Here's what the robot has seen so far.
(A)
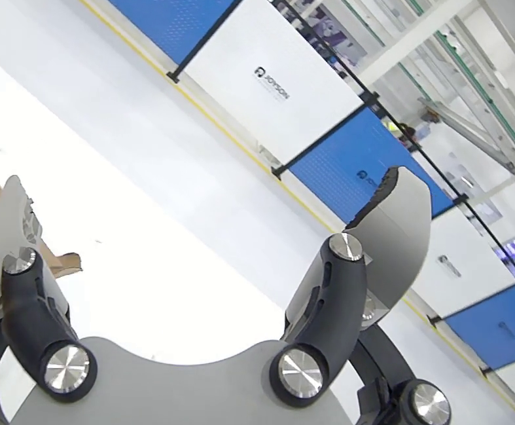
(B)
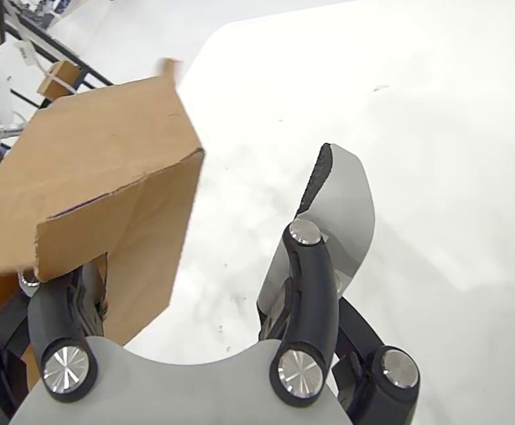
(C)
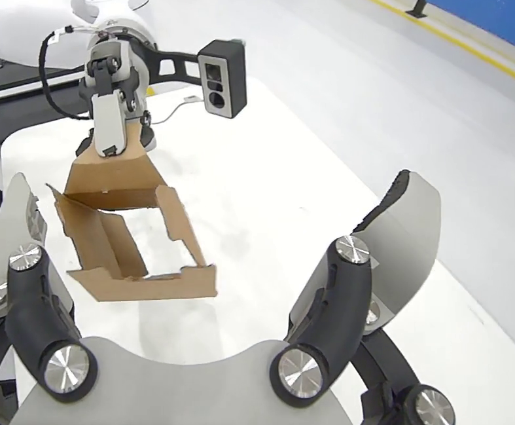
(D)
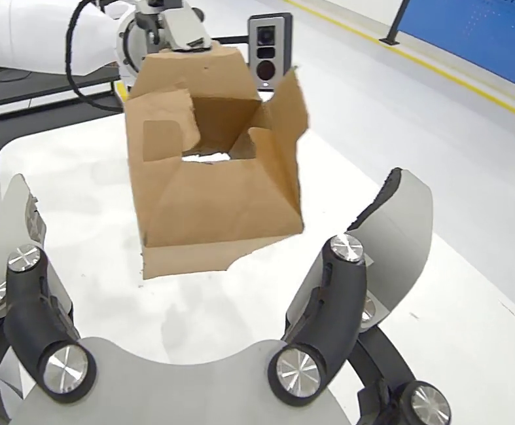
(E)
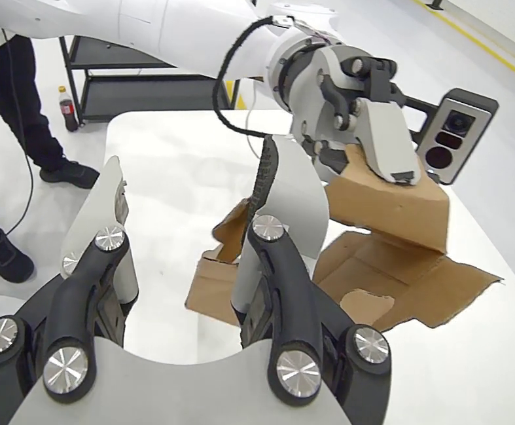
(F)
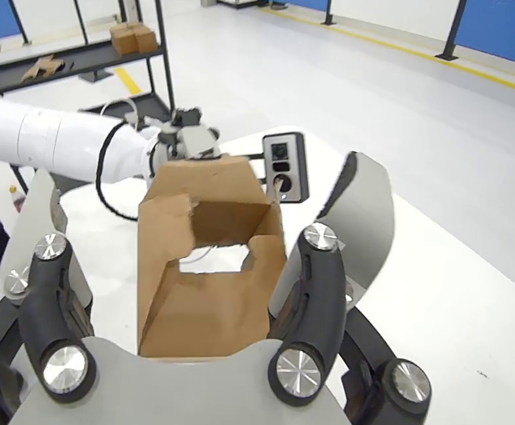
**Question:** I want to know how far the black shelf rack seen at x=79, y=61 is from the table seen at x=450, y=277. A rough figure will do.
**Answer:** approx 1.4 m

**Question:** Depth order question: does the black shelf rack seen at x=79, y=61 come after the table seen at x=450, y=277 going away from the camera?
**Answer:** Yes

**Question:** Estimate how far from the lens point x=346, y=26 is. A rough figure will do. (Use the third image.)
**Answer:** 2.4 m or so.

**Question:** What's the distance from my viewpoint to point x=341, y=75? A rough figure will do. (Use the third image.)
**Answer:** The camera is 2.0 m from point x=341, y=75.

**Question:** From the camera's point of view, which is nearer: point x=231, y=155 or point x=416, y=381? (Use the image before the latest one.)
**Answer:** Looks like point x=416, y=381.

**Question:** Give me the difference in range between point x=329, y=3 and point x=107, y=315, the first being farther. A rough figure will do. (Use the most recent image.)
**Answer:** Looks like 2.9 m.

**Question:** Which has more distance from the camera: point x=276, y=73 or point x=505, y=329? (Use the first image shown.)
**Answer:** Point x=505, y=329 is further.

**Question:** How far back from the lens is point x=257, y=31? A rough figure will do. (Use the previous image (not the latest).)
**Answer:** Approximately 0.3 m.

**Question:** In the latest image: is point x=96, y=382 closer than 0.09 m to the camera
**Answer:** Yes

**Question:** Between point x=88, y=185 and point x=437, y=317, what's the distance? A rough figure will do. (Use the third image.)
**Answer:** Straight line: 0.5 m.

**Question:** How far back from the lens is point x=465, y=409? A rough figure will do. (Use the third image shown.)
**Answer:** Estimated at 0.4 m.

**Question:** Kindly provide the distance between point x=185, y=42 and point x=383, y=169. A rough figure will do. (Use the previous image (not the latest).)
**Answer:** Around 0.2 m, point to point.

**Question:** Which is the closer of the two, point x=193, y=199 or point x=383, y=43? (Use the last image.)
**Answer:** Point x=193, y=199 sits closer.

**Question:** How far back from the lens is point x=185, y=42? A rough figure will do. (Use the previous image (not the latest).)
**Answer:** Around 0.3 m.

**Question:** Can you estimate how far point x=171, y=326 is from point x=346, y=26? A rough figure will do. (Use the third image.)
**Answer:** Straight line: 2.6 m.

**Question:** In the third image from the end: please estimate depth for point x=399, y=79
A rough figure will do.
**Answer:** That's 2.4 m.

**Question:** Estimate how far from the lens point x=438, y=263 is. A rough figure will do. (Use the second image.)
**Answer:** Approximately 0.3 m.

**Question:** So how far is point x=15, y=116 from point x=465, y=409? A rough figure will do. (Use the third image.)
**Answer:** Roughly 1.7 m in a straight line.

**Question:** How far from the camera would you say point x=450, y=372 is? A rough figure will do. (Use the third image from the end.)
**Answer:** That's 0.4 m.

